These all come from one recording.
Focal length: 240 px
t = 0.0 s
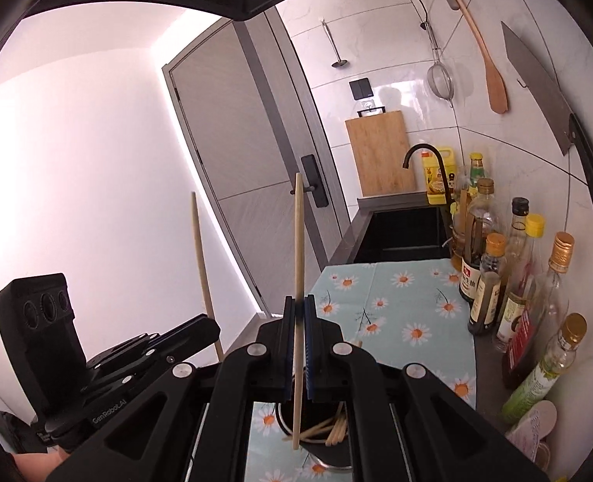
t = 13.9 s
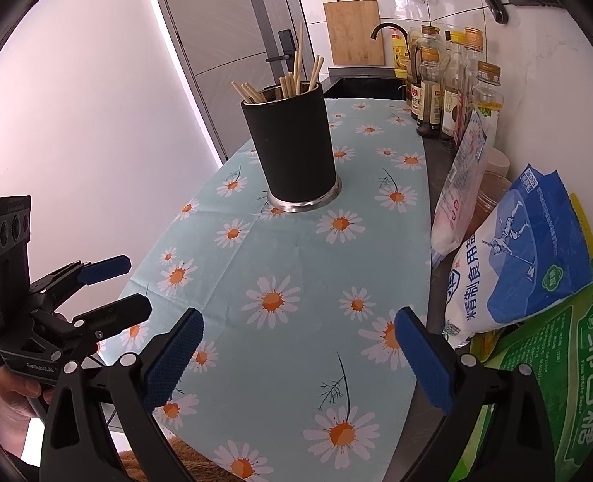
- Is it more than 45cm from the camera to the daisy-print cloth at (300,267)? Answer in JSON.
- {"value": false}
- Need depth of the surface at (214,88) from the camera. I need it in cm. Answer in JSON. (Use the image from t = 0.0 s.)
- {"value_cm": 112.9}
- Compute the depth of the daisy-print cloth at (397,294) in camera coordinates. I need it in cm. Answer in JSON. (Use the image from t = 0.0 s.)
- {"value_cm": 52.6}
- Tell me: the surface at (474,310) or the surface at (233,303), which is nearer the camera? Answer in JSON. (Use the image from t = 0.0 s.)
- {"value": "surface at (474,310)"}
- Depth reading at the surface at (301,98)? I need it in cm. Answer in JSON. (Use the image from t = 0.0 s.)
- {"value_cm": 98.1}
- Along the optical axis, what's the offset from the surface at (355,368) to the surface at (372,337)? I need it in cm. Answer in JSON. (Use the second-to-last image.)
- {"value_cm": 37.3}
